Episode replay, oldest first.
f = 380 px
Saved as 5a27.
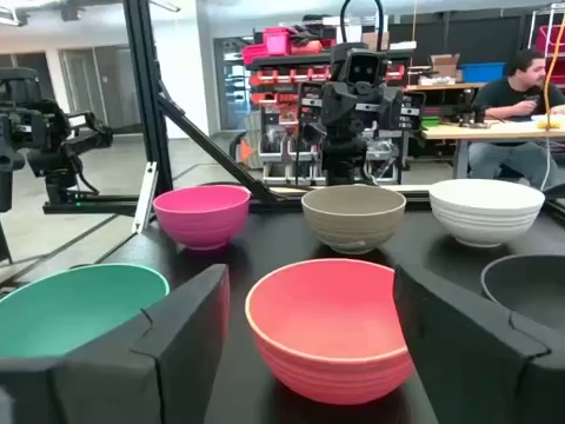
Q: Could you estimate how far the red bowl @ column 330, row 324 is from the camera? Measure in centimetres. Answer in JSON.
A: {"result_cm": 36}
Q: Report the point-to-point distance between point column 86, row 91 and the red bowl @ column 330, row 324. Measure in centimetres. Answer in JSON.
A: {"result_cm": 534}
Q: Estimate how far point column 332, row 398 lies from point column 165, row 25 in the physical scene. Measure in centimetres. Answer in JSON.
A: {"result_cm": 529}
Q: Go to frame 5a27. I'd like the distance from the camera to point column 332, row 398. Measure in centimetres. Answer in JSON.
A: {"result_cm": 27}
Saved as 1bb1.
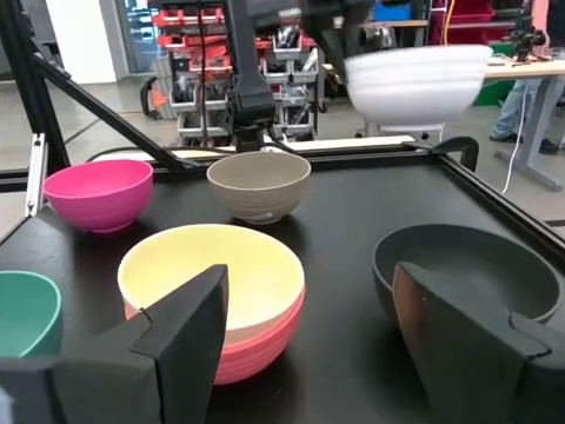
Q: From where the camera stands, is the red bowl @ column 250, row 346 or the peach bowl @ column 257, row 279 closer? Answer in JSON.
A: {"result": "red bowl"}
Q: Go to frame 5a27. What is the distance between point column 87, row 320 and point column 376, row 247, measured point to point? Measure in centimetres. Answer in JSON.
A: {"result_cm": 39}
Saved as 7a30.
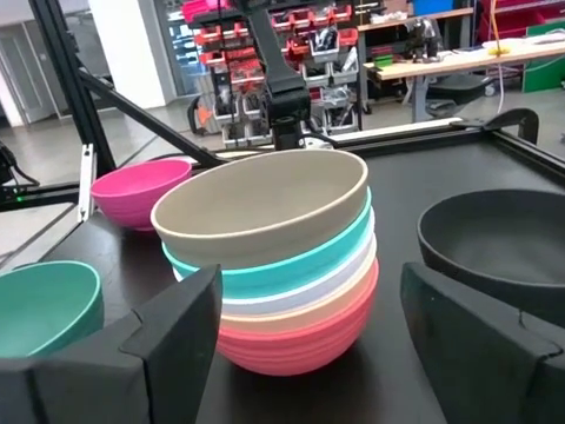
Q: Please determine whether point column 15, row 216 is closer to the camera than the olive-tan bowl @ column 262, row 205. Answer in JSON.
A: {"result": false}
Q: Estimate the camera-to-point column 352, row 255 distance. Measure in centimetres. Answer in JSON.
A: {"result_cm": 23}
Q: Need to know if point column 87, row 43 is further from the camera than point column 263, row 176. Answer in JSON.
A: {"result": true}
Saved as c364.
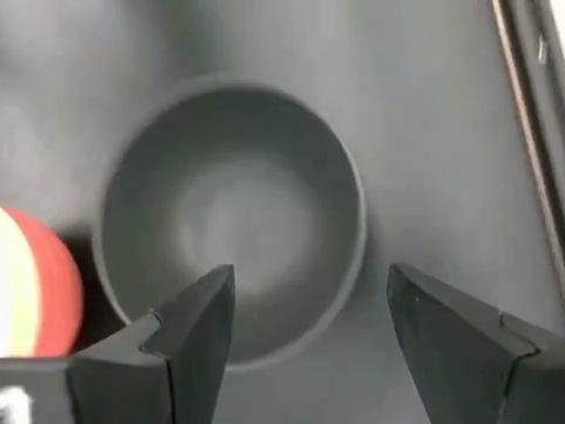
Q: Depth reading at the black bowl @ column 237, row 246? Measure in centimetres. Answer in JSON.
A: {"result_cm": 27}
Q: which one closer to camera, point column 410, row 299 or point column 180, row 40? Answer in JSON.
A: {"result": "point column 410, row 299"}
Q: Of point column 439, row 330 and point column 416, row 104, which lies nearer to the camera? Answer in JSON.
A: {"result": "point column 439, row 330"}
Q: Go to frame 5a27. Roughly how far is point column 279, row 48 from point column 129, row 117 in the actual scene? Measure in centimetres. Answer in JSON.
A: {"result_cm": 322}
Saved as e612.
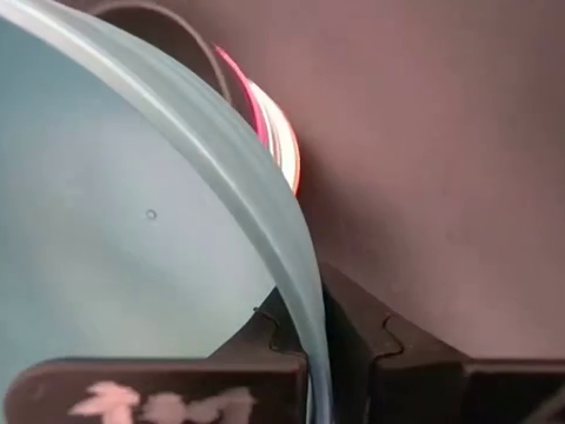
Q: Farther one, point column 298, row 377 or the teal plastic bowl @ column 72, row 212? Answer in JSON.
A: {"result": "teal plastic bowl @ column 72, row 212"}
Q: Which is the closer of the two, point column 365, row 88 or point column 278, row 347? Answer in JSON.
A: {"result": "point column 278, row 347"}
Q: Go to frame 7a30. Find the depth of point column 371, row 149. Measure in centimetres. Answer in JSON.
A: {"result_cm": 71}
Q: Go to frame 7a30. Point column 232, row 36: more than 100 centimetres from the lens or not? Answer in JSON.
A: {"result": true}
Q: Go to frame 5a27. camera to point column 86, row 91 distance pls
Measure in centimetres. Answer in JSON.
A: {"result_cm": 477}
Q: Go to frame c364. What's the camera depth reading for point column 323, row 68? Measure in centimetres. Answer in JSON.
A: {"result_cm": 27}
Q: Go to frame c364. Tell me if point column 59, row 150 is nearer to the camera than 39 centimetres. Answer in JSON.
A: {"result": true}
